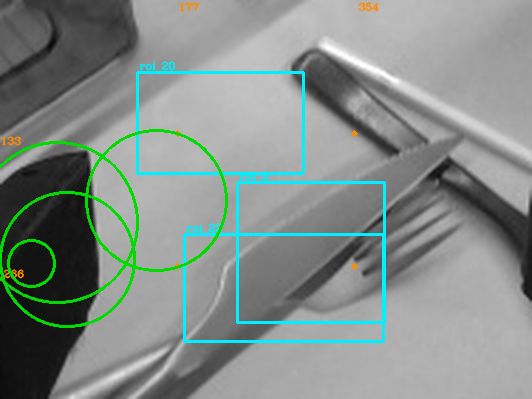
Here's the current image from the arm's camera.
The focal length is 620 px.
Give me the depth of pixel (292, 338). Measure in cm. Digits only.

22

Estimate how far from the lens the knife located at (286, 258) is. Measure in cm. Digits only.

21

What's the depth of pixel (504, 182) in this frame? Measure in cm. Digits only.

24

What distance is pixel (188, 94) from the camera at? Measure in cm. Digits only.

25

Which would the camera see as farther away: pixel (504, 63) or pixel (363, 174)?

pixel (504, 63)

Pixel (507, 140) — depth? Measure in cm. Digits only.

24

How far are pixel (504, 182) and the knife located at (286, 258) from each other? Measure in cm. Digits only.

9

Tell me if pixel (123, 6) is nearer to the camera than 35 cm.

yes

